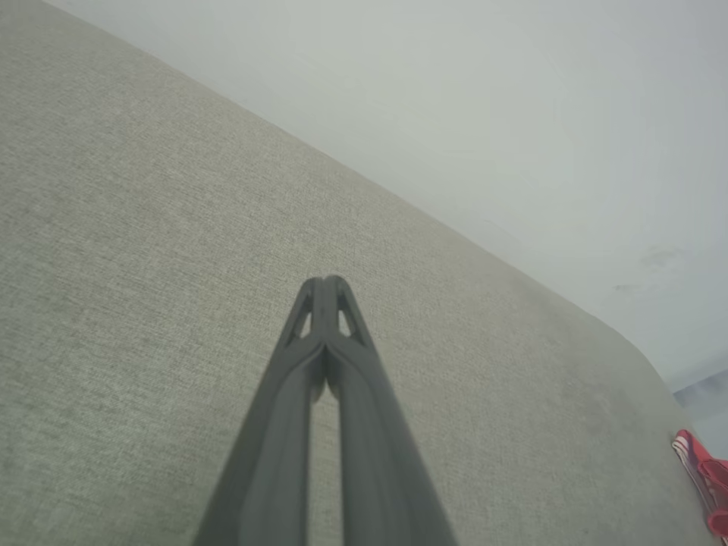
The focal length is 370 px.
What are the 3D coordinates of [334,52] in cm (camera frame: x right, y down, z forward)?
(-4.3, -32.4, 53.1)

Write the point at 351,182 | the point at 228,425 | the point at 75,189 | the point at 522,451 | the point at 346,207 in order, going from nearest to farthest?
1. the point at 228,425
2. the point at 75,189
3. the point at 522,451
4. the point at 346,207
5. the point at 351,182

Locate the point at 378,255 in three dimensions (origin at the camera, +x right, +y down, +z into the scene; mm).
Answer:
(13, -17, 337)

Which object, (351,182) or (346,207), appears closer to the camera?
(346,207)

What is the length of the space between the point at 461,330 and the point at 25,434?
296mm

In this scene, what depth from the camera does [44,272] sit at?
0.166m

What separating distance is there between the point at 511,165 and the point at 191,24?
0.549 meters

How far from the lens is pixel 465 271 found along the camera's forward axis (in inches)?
16.51

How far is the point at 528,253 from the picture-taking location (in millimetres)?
768

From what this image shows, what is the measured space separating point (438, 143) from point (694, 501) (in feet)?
1.822

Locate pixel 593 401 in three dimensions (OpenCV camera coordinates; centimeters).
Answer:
(23.3, 13.1, 39.1)

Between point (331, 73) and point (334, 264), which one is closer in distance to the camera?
point (334, 264)

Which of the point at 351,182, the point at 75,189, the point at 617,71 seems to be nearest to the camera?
the point at 75,189

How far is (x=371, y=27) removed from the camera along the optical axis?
20.08 inches

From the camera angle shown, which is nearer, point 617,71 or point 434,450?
point 434,450

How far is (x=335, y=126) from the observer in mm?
601

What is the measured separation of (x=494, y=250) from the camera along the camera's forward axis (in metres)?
0.762

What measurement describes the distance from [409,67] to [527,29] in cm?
16.7

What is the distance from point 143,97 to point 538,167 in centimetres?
60.0

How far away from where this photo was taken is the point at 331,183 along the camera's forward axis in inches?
15.16

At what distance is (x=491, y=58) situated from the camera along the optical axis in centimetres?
53.6

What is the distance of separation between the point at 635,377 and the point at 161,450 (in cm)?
58.2

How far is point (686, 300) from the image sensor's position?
839 millimetres
